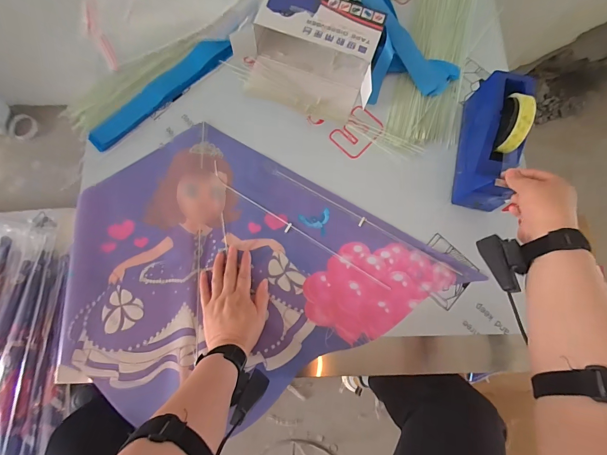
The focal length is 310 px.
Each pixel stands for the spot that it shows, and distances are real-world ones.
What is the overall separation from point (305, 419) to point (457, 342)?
50.1 centimetres

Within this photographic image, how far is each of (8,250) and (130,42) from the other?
0.645 m

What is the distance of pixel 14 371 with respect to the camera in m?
0.729

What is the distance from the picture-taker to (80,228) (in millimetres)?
510

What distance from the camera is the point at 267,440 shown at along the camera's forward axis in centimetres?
84.0

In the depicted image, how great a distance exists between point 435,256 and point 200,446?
1.403ft

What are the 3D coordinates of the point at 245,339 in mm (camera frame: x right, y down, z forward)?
(-85, 165, 453)

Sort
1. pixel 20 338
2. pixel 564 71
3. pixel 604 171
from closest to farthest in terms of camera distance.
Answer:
pixel 20 338 → pixel 604 171 → pixel 564 71

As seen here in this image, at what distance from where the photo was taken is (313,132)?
568 mm

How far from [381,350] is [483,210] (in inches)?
14.12

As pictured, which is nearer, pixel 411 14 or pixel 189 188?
pixel 189 188

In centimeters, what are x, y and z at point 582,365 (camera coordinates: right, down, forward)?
(24.2, 12.0, 27.1)

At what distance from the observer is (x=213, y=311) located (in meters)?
0.468

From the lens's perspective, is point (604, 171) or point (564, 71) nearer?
point (604, 171)

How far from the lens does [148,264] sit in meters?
0.511

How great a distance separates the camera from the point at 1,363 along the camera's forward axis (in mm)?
728

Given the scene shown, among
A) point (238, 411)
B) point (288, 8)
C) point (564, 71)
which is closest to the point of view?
point (238, 411)

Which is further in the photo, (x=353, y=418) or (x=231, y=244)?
(x=353, y=418)

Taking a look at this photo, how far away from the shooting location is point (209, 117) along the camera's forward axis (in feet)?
1.865

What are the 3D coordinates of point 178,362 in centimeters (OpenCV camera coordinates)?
(-19.1, 20.7, 47.0)

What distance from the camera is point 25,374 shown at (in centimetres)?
73.3

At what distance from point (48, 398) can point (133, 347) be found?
0.518 m

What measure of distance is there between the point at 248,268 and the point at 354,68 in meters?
0.426
